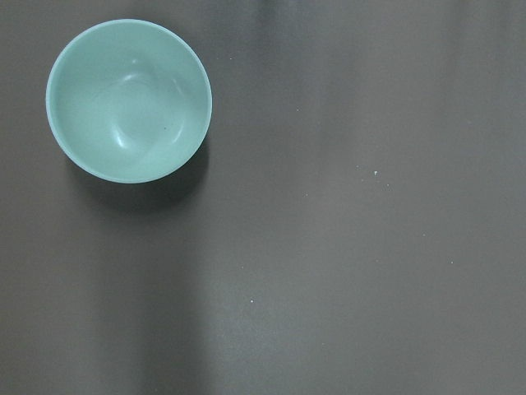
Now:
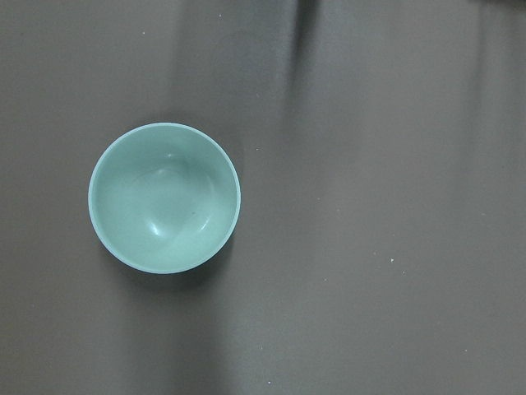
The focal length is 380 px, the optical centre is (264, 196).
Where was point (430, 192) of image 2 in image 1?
[415, 102]
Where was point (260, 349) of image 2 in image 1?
[241, 268]
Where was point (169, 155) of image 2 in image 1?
[135, 63]
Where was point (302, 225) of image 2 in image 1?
[282, 139]
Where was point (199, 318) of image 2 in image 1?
[176, 238]
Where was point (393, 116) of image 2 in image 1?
[376, 20]
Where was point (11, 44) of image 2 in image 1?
out of view
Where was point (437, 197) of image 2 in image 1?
[423, 107]
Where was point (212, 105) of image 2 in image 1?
[180, 11]
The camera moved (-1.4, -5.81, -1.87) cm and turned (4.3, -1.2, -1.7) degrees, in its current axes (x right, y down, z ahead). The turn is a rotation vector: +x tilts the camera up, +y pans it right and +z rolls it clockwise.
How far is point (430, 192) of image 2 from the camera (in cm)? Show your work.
Match in image 1: (415, 102)
Lens distortion: small
Without the rotation = (415, 102) rotated by (-4.3, 1.2, 1.7) degrees = (424, 136)
Disparity in y = 136 - 192 = -56 px
Pixels from centre = 136 - 196 = -60 px
Depth = (focal length * move down - pixels from centre * move ahead) / disparity = (380 * (-5.81) - (-60) * (-1.87)) / (-56) = (-2207.8 - 112.2) / (-56) = -2320 / (-56) = 41.4 cm
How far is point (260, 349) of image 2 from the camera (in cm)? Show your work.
Match in image 1: (241, 268)
Lens distortion: small
Without the rotation = (241, 268) rotated by (-4.3, 1.2, 1.7) degrees = (246, 297)
Disparity in y = 297 - 349 = -52 px
Pixels from centre = 297 - 196 = 101 px
Depth = (focal length * move down - pixels from centre * move ahead) / disparity = (380 * (-5.81) - 101 * (-1.87)) / (-52) = (-2207.8 - (-188.87)) / (-52) = -2018.93 / (-52) = 38.8 cm
